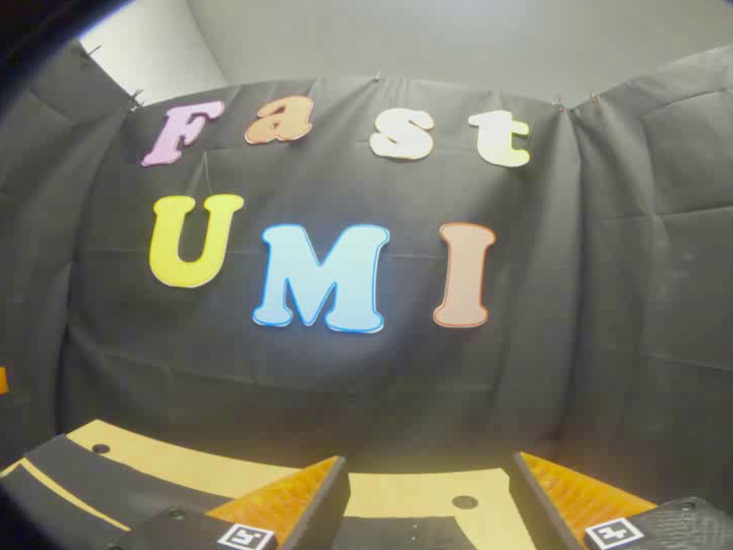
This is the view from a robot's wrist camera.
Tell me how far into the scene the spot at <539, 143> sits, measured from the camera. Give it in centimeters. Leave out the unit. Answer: 92.5
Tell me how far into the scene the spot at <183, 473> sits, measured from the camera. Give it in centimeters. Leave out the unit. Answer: 51.5
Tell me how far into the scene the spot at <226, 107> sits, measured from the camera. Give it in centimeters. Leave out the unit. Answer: 104.7
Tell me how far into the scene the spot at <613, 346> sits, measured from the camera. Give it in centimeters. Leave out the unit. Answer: 62.7
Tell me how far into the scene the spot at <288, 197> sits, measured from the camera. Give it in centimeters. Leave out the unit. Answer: 95.3
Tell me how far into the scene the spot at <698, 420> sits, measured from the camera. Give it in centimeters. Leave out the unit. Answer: 31.3
